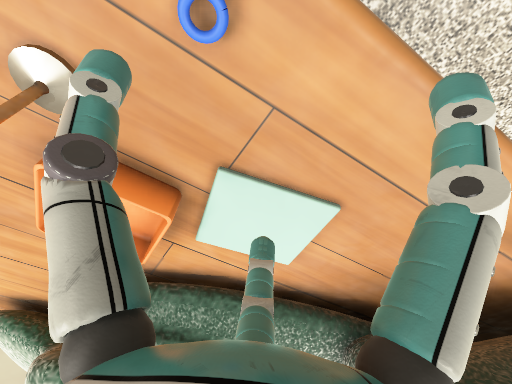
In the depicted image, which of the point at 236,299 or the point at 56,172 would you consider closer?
the point at 56,172

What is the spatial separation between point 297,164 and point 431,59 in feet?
3.04

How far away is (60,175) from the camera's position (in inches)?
2.24

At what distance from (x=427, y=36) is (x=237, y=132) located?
92.5cm

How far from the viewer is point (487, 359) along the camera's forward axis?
28.8cm

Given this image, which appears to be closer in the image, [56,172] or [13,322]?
[56,172]

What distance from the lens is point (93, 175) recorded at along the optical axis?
0.197 ft

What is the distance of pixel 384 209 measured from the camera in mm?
267

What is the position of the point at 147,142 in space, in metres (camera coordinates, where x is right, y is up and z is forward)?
(-0.098, 0.045, 0.234)

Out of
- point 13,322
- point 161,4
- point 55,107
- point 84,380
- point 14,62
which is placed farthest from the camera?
point 13,322

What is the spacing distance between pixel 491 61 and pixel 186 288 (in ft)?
3.73

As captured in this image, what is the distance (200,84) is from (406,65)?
0.462 ft

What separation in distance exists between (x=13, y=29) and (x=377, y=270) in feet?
1.42

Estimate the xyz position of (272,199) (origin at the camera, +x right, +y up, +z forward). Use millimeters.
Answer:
(17, -8, 260)

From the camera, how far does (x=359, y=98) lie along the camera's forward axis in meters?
0.19

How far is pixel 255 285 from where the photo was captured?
0.430ft

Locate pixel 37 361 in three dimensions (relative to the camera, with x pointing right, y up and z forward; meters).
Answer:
(-0.332, -0.258, 0.395)

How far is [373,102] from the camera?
0.19 metres

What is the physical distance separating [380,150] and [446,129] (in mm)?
153

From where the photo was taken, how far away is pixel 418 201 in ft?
0.83

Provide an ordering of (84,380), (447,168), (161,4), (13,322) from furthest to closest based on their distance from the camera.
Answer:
(13,322) → (161,4) → (447,168) → (84,380)

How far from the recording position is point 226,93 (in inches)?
7.64
